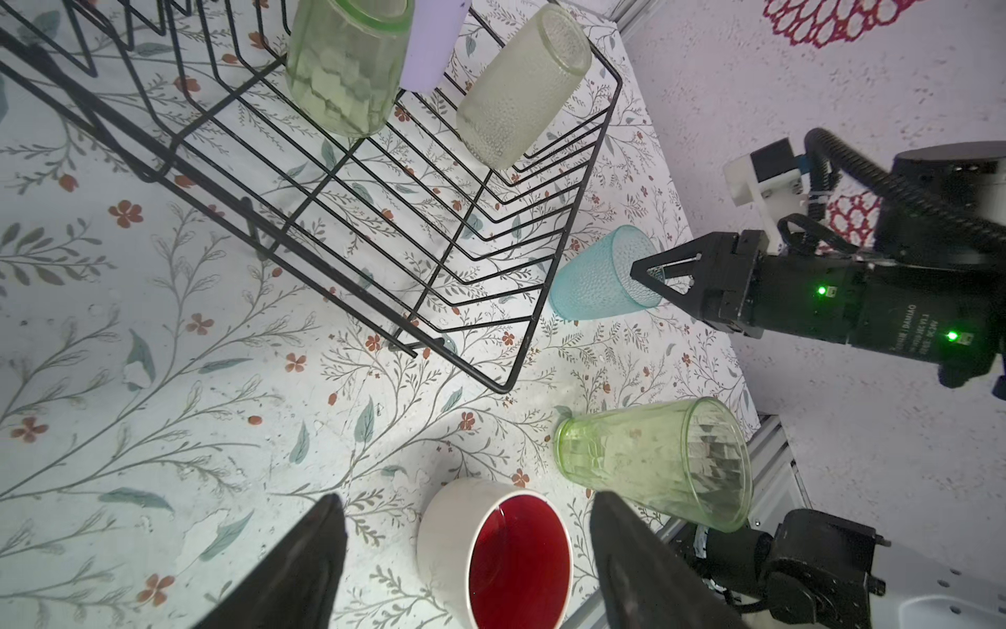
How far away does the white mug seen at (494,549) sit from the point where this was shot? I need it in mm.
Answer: 290 millimeters.
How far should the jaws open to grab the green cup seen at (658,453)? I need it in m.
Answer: I'd put it at 0.075 meters.
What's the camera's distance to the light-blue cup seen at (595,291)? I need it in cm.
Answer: 33.2 centimeters or so.
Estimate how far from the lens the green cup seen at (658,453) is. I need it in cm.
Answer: Roughly 24.7 centimeters from the viewpoint.
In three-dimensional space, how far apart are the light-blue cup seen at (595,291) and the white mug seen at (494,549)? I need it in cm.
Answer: The distance is about 22.7 centimeters.
